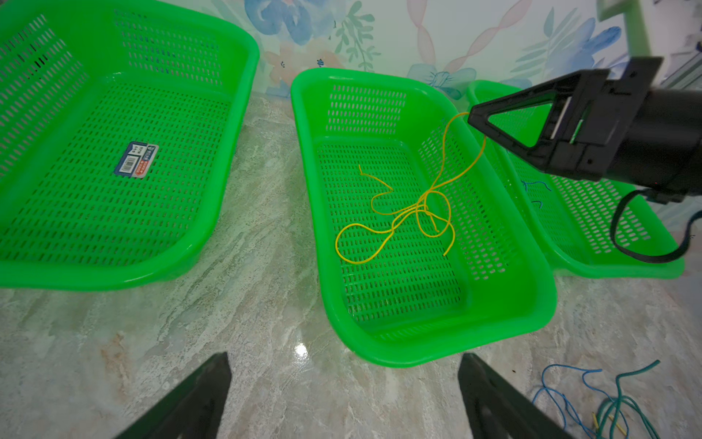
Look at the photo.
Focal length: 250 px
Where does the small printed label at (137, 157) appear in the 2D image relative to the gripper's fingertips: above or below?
above
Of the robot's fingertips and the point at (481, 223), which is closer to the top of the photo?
the point at (481, 223)
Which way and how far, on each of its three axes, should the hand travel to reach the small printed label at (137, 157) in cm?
left: 27.3 cm, up: 1.5 cm, forward: 26.1 cm
